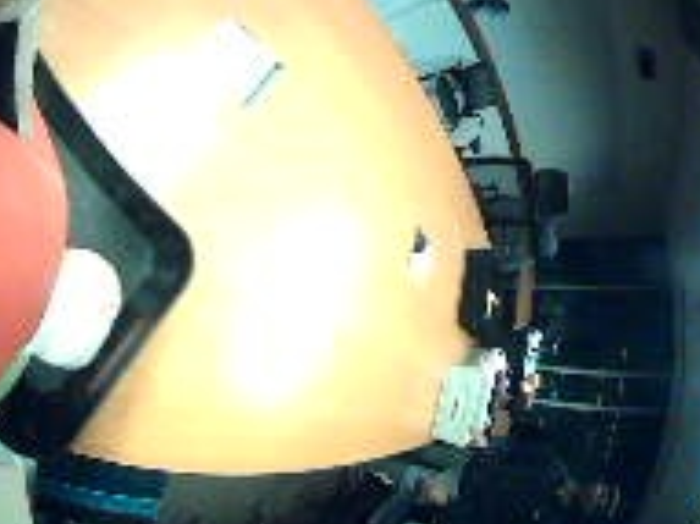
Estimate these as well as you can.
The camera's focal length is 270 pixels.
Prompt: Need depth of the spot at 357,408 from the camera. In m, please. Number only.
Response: 0.702

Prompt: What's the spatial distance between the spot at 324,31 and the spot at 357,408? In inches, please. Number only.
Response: 40.8

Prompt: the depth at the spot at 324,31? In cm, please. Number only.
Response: 59.7

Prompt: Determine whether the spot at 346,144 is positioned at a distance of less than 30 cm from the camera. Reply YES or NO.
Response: NO.

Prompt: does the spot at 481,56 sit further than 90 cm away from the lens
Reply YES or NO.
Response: YES.

